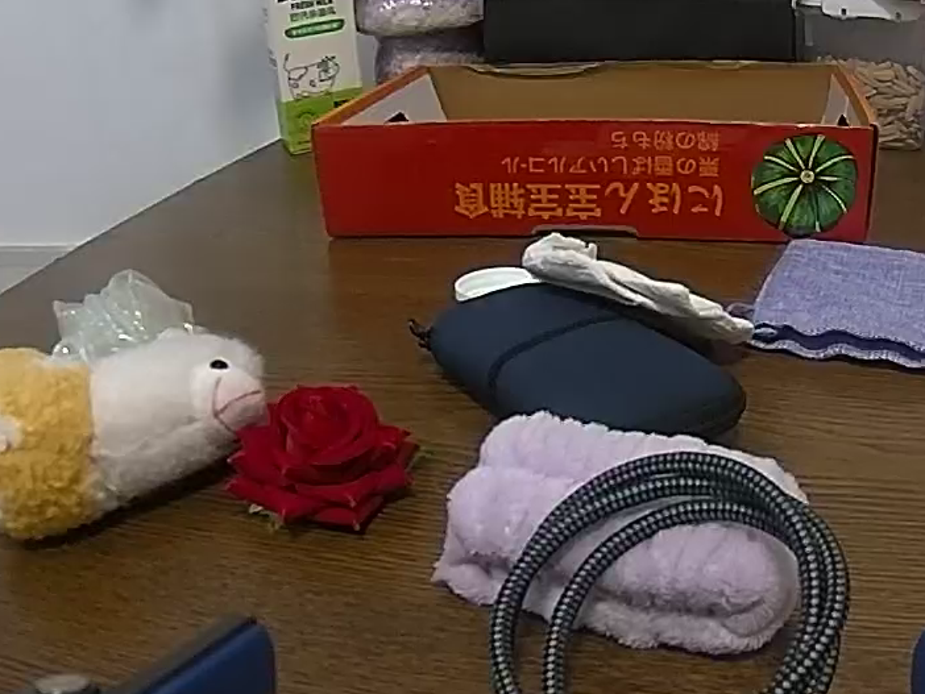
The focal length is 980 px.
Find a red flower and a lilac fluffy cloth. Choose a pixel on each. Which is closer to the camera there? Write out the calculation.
Red flower: pixel (319, 458), depth ~ 30.0 cm
Lilac fluffy cloth: pixel (708, 589), depth ~ 23.9 cm
Depths: 23.9 < 30.0
Closer: lilac fluffy cloth
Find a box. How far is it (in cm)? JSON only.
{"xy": [451, 149], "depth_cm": 53.5}
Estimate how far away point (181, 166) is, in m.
1.020
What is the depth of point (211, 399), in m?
0.319
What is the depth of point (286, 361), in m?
0.426
